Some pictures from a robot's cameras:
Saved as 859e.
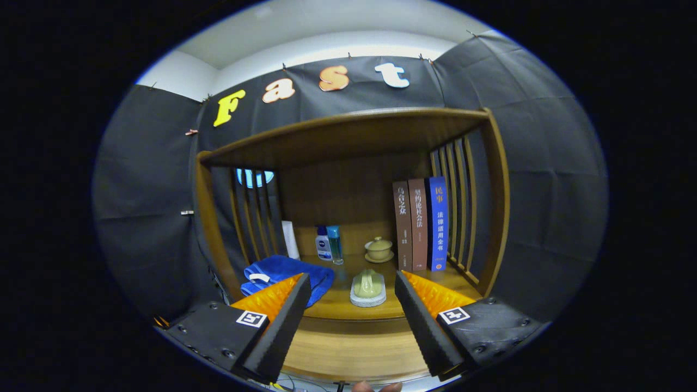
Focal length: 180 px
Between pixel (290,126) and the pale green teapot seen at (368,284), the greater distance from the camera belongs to the pale green teapot seen at (368,284).
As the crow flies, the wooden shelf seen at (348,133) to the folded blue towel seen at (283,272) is 36.7 cm.
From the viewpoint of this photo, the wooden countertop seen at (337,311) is 29.5 cm away.
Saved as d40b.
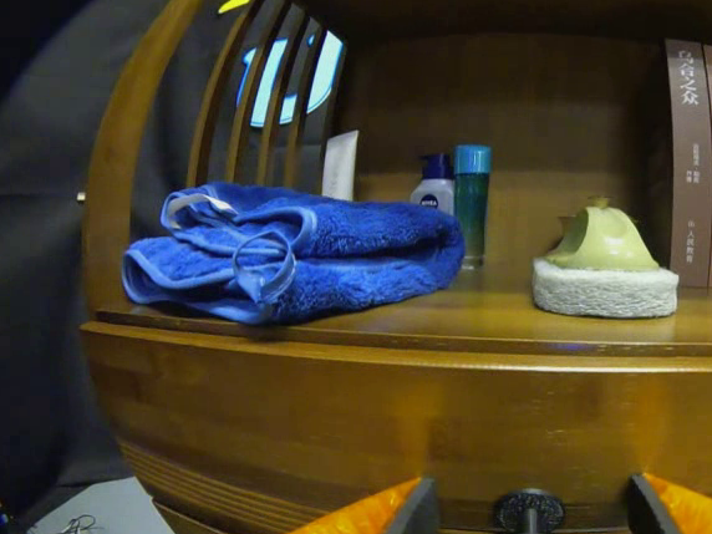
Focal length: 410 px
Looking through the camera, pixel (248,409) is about 15.5 cm away.
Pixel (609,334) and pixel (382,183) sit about 42.0 cm from each other.
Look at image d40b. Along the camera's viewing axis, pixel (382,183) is 51.1 cm out.
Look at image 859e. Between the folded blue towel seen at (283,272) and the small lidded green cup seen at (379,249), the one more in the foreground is the folded blue towel.
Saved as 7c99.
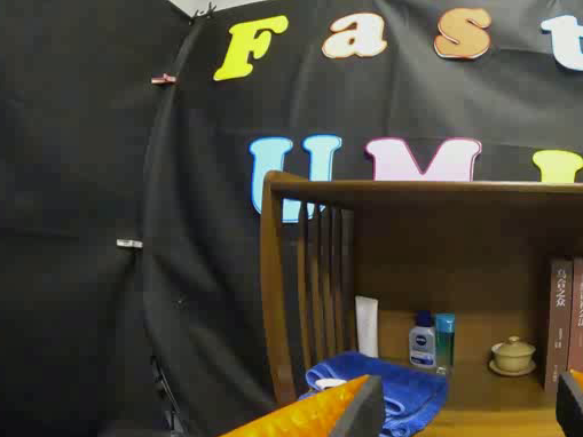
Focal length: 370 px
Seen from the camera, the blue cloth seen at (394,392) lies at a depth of 46.9 cm.
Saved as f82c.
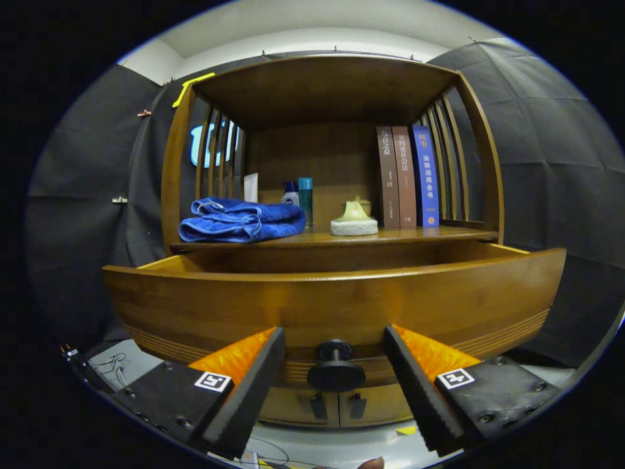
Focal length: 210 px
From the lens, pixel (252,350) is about 10.4 cm away.
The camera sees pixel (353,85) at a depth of 35.8 cm.
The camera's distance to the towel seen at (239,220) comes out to 29.9 cm.
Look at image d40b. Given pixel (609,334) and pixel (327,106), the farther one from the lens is pixel (327,106).
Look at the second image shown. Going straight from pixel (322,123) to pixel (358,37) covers 16.7 cm.
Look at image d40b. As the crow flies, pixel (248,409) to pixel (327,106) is 46.4 cm.
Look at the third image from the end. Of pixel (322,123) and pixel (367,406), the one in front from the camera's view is pixel (367,406).
